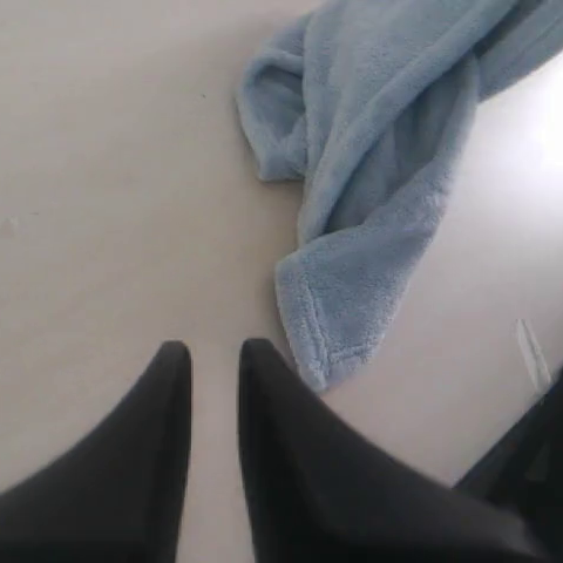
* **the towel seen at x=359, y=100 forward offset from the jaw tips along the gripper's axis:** 32.6 centimetres.
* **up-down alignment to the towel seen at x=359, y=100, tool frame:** Up 3.0 centimetres.
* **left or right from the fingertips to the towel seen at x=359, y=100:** Right.
